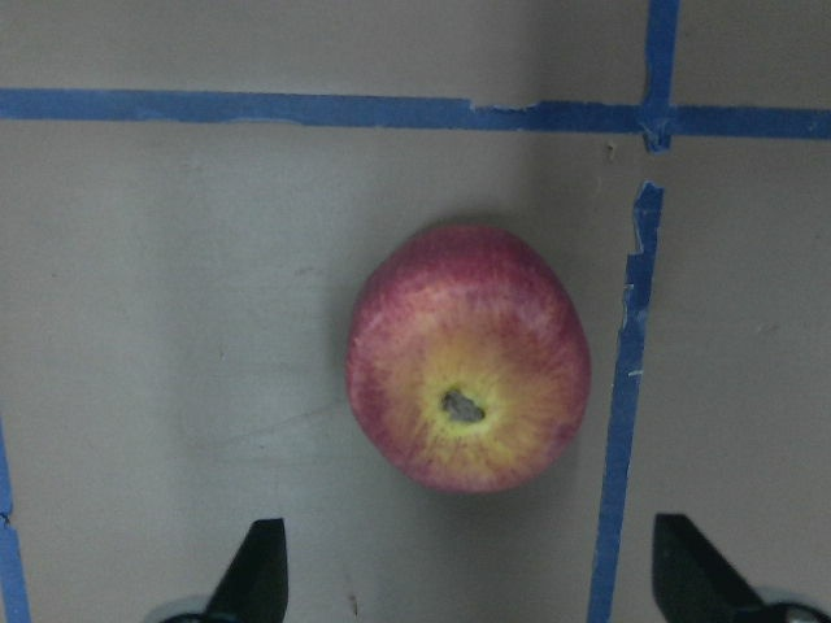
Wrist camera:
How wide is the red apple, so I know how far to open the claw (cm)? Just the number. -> 6.9
